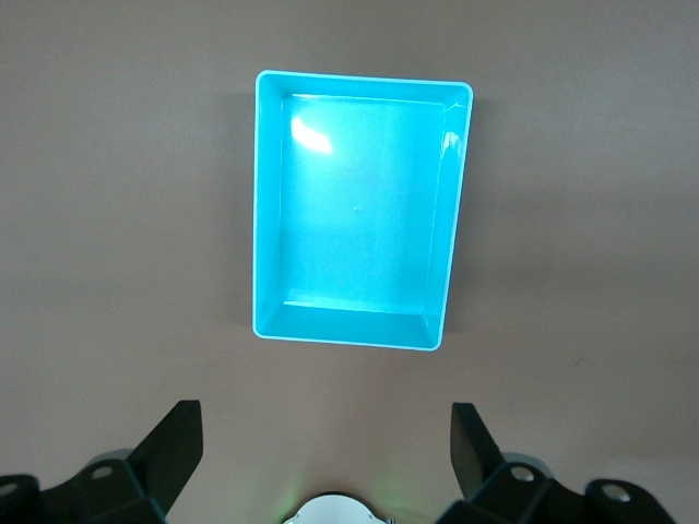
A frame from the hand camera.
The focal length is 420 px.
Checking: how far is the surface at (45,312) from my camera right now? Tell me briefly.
About 655mm.

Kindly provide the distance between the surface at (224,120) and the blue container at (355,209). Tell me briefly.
Approximately 216mm.

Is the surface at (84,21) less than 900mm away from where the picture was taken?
yes

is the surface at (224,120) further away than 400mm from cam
yes

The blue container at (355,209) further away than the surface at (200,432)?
yes

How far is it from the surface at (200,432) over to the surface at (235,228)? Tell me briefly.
Straight line: 486mm.

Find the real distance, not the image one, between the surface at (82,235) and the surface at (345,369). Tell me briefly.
Straight line: 443mm.

